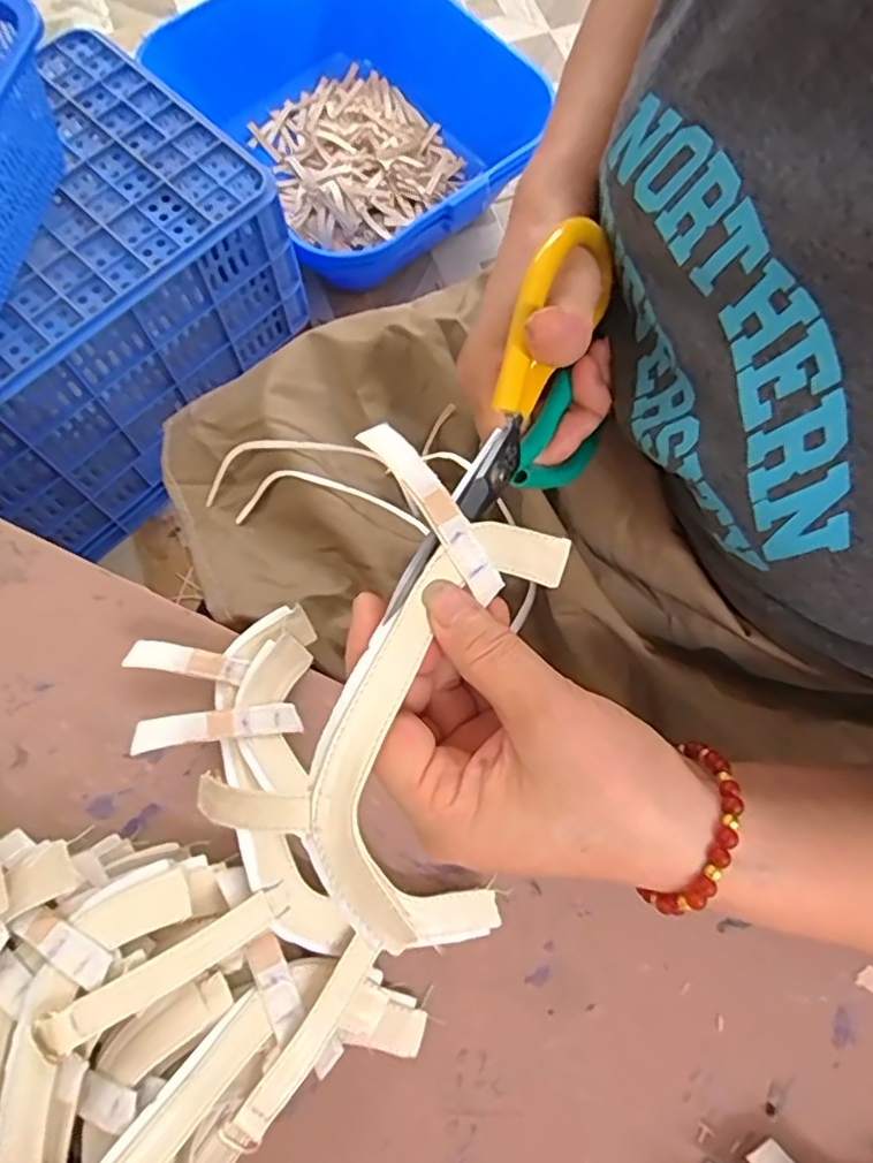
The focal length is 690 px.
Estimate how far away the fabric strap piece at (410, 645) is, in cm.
22.6
